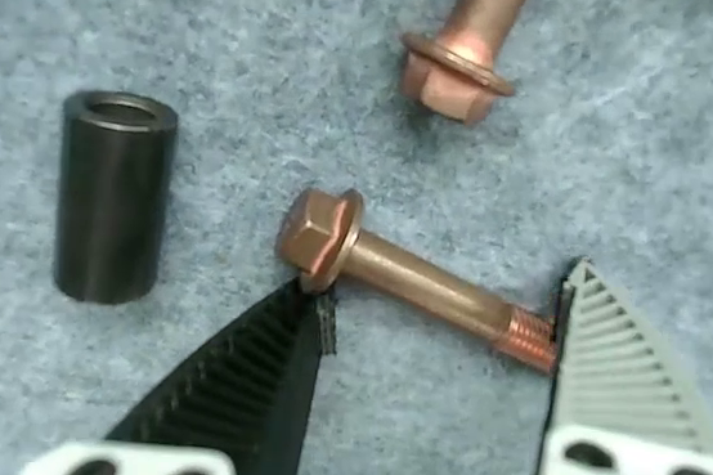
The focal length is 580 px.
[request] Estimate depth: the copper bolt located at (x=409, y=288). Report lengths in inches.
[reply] It's about 4.4 in away.
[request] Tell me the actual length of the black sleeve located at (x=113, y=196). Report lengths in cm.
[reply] 3.7 cm or so.
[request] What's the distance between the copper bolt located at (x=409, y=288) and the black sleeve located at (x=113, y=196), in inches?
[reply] That's roughly 2.2 in.
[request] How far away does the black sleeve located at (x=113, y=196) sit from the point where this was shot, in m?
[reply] 0.094 m.
